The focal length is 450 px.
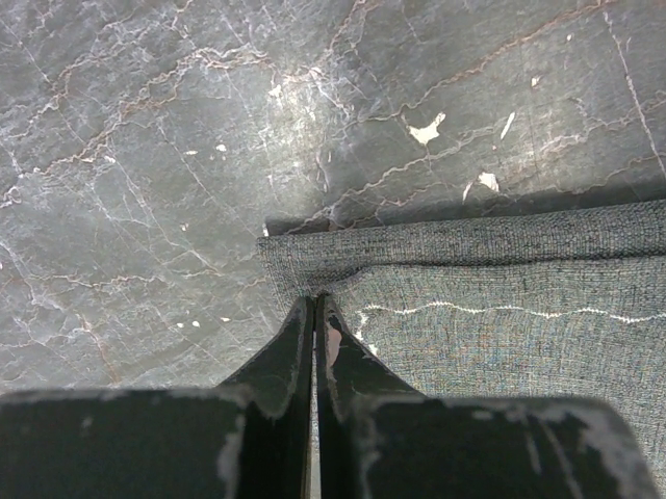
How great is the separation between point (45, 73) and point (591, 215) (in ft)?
0.567

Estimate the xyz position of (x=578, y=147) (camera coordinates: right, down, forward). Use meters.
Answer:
(0.070, -0.029, 0.130)

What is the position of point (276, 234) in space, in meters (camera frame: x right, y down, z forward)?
(-0.020, -0.005, 0.158)

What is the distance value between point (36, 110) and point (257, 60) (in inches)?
3.11

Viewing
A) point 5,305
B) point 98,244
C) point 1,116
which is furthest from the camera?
point 5,305

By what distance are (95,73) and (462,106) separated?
0.112 metres

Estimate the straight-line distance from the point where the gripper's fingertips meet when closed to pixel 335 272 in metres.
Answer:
0.014

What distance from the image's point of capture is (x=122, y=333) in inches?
7.58

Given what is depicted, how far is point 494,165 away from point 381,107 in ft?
0.126

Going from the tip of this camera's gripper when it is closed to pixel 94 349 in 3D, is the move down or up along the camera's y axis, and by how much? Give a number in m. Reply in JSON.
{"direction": "down", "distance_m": 0.026}

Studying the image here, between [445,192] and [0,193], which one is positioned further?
[0,193]

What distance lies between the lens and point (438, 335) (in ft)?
0.528

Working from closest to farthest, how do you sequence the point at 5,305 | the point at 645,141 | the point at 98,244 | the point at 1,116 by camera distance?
the point at 645,141 < the point at 1,116 < the point at 98,244 < the point at 5,305

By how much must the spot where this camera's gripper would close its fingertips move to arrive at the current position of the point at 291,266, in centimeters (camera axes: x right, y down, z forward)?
(-0.9, -1.3, 0.8)

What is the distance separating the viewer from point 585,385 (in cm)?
16.4

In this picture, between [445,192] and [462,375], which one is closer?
[445,192]

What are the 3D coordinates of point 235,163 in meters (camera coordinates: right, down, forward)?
(-0.032, -0.028, 0.146)

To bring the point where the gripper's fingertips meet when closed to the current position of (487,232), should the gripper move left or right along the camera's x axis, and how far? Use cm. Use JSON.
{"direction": "right", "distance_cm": 5.2}

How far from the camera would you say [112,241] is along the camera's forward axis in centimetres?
16.9

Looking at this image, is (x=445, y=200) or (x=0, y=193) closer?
(x=445, y=200)

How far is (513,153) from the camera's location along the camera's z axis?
0.438 feet

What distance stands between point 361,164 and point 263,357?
7.2 cm

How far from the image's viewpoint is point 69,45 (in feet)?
0.441

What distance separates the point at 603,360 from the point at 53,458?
170 mm

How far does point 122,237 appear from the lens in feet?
0.548

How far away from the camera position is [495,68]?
0.403 ft

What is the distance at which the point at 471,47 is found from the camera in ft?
0.397
